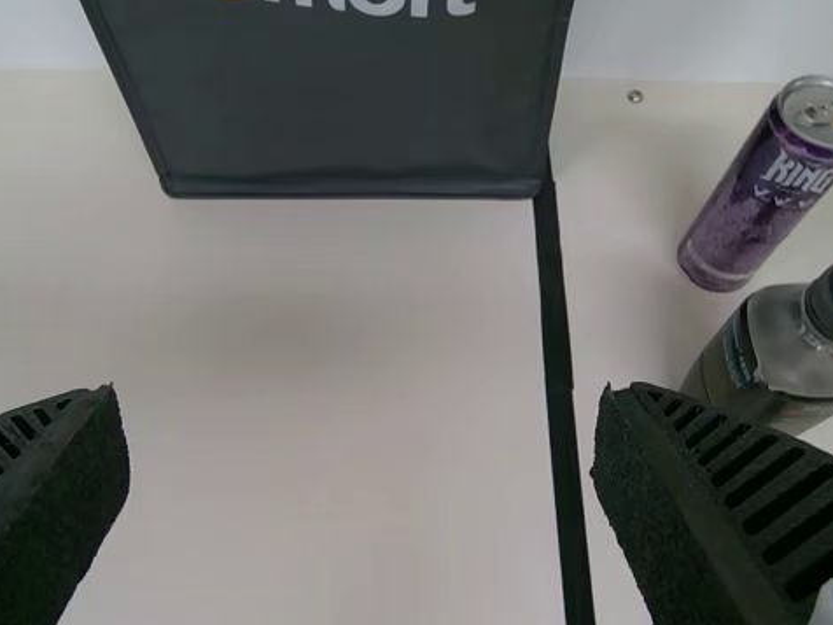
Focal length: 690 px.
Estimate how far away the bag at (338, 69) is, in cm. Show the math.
True span: about 27.8 cm
Opposite edges: (112, 69), (559, 69)
Span in pixels = 559 - 112 = 447 px
Distance = focal length * true span / span in pixels = 690 * 27.8 / 447 = 42.9 cm
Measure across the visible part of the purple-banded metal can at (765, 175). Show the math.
True span: about 5.4 cm
Opposite edges: (738, 152), (805, 211)
Span in pixels = sqrt((805 - 738)^2 + (211 - 152)^2) = 89 px
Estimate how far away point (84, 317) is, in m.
0.49
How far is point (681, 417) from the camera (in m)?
0.10
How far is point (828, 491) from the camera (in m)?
0.08
